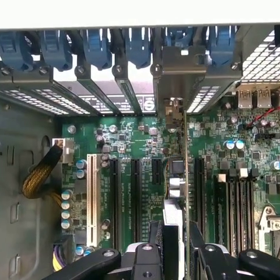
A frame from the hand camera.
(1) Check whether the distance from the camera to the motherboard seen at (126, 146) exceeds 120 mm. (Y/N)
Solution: Y
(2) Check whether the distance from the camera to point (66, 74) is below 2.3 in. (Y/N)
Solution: N
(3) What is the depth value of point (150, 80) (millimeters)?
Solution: 131 mm
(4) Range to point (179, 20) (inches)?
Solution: 3.1 in
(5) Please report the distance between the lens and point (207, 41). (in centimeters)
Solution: 11.3 cm
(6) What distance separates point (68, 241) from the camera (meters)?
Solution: 0.218 m
